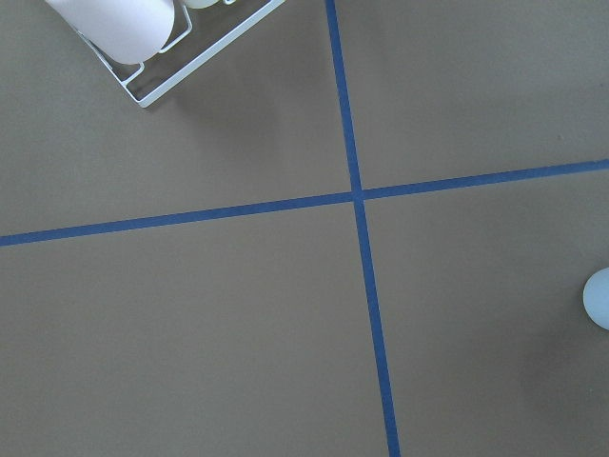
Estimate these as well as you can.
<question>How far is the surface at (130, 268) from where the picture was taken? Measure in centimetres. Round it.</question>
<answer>43</answer>
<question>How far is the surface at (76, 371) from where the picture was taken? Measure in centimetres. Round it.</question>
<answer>42</answer>
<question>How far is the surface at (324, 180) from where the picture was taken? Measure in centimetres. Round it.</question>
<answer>44</answer>
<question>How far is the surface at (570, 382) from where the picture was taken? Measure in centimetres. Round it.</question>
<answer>40</answer>
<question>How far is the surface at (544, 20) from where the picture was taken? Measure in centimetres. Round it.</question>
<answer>45</answer>
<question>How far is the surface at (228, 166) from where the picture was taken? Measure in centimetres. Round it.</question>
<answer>44</answer>
